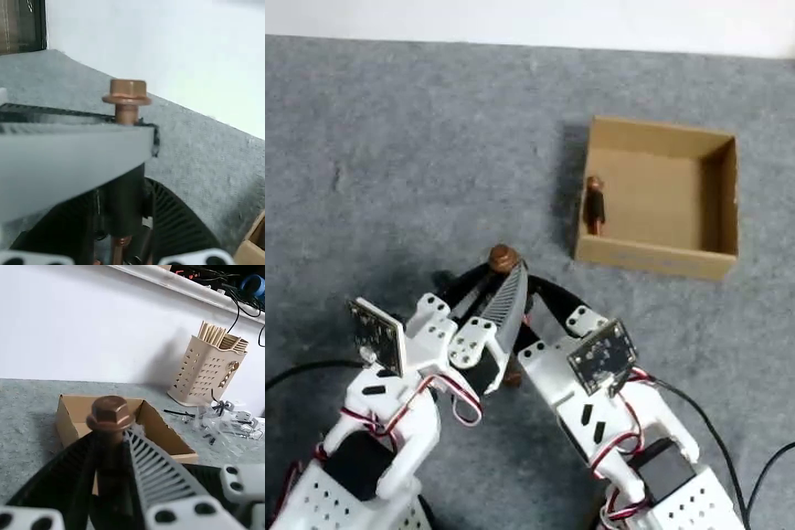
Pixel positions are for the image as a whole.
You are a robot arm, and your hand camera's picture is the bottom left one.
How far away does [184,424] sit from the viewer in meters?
0.608

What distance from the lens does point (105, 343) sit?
623 mm

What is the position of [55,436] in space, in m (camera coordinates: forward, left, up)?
(0.416, 0.131, -0.067)

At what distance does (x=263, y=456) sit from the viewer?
60.6 centimetres

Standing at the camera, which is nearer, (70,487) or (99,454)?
(70,487)

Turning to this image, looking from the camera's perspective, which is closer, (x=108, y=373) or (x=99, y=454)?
(x=99, y=454)

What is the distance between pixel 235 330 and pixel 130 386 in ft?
1.232

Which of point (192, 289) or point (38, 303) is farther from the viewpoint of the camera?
point (192, 289)

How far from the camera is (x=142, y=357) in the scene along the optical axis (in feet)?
2.287

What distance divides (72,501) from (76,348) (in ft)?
1.789

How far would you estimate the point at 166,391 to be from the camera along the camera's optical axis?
0.767m

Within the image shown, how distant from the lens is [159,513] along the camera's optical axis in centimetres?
7.3

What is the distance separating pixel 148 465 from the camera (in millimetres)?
101

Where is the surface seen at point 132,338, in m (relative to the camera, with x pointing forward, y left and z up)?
(0.651, 0.001, 0.153)

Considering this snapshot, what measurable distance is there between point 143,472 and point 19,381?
510 millimetres

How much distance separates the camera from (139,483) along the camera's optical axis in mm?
90

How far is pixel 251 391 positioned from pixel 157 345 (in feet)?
1.677
